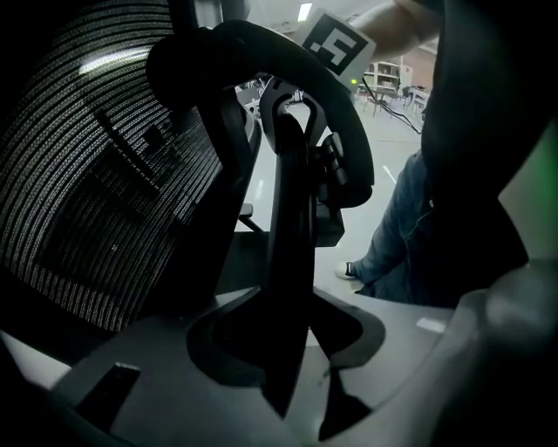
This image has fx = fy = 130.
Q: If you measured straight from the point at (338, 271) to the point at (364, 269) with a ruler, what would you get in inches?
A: 10.0
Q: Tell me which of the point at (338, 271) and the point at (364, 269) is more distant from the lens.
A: point at (338, 271)
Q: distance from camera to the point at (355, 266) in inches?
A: 36.1
